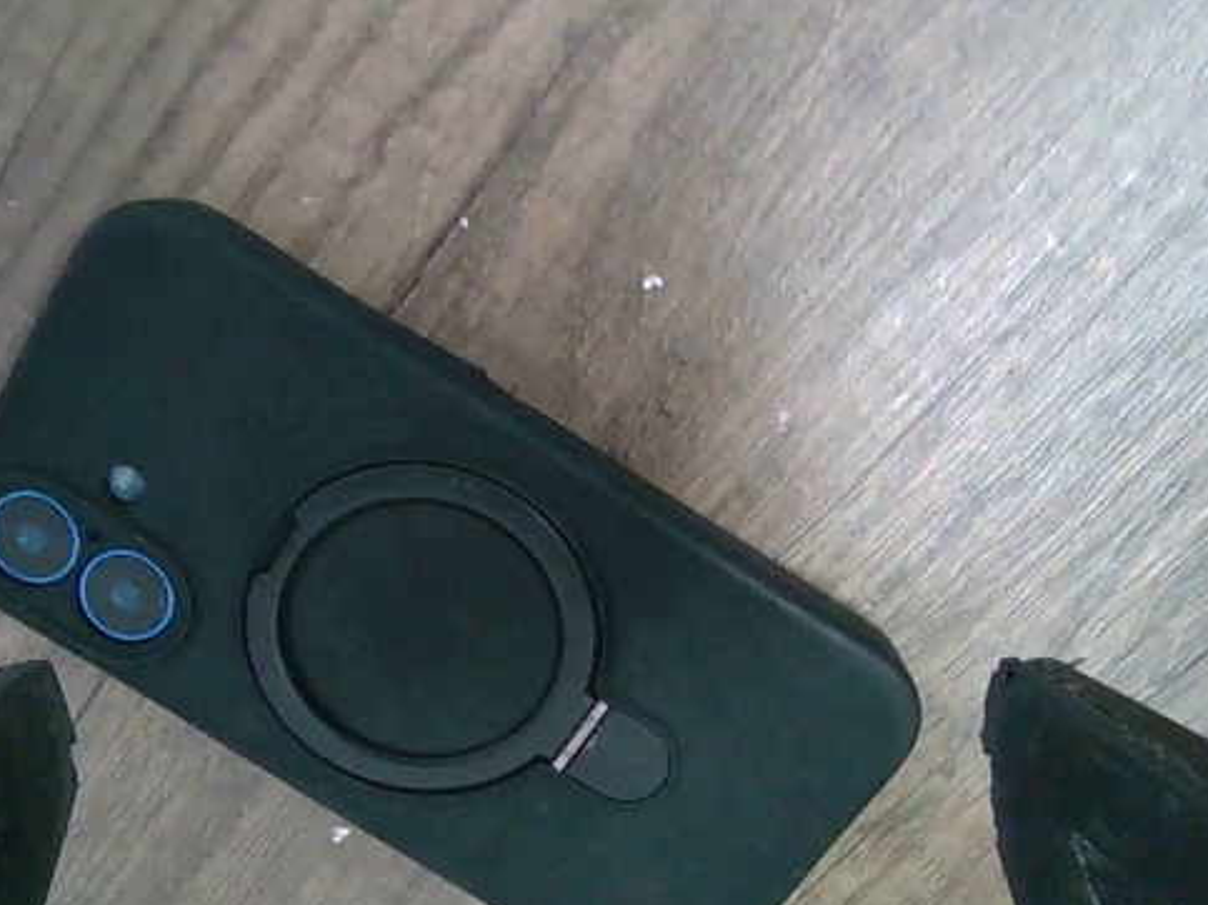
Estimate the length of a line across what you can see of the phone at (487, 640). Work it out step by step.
Real size ≈ 15.0 cm
Edges: (21, 356), (826, 846)
Apparent size = √((826 − 21)² + (846 − 356)²) = 942 px
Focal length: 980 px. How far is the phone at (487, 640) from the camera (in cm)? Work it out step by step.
Depth = focal length × real size / apparent size = 980 × 15.0 / 942 = 15.6 cm
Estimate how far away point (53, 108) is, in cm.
15.4
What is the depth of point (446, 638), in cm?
15.4
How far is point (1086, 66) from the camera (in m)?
0.139
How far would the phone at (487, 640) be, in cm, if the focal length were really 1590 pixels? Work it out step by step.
Depth = focal length × real size / apparent size = 1590 × 15.0 / 942 = 25.3 cm
